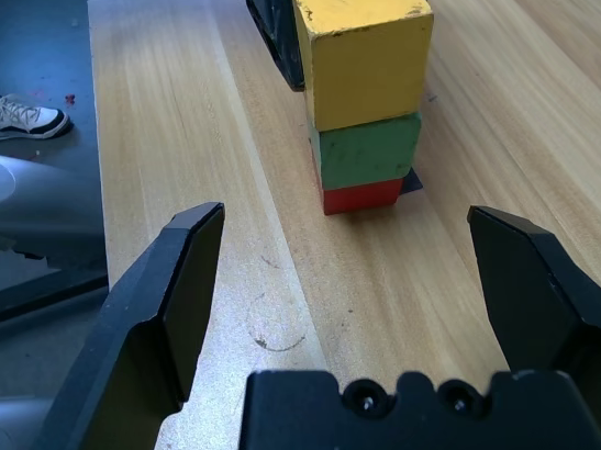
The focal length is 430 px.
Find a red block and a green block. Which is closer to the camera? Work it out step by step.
Red block: pixel (360, 198), depth ≈ 22.1 cm
Green block: pixel (366, 150), depth ≈ 17.4 cm
Depths: 17.4 < 22.1
Closer to the camera: green block
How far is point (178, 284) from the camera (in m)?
0.09
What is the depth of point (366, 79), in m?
0.14
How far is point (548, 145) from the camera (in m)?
0.25
